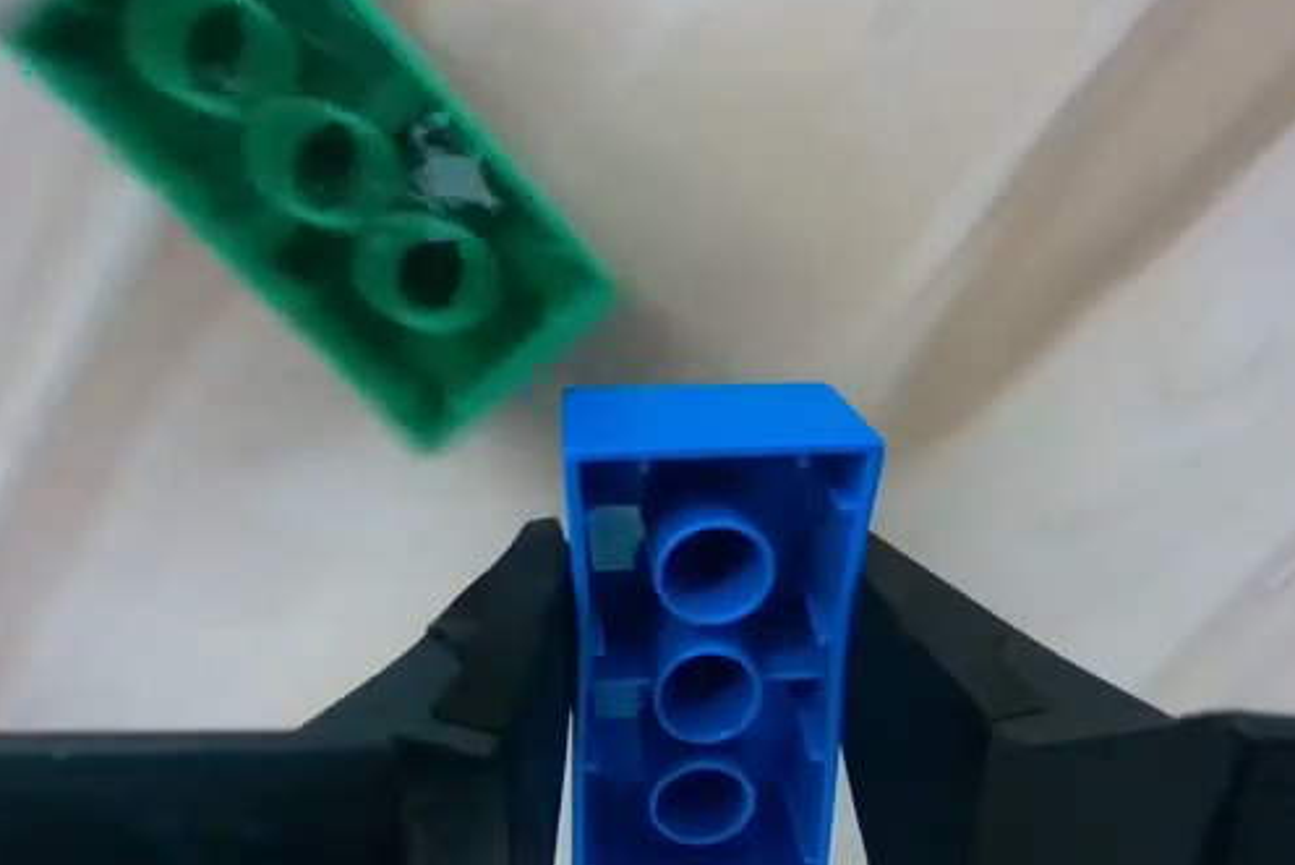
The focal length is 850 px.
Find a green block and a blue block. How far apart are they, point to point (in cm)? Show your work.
Green block: pixel (225, 50), depth ≈ 9.2 cm
Blue block: pixel (687, 672), depth ≈ 9.7 cm
Gap in the image plane ≈ 8.6 cm
Depth gap = 9.7 - 9.2 = 0.5 cm
Straight-line distance = √(gap in the image plane² + depth gap²) = √(8.6² + 0.5²) = 8.6 cm
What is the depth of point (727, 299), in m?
0.125
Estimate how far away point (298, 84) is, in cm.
9.3
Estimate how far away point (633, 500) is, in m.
0.090
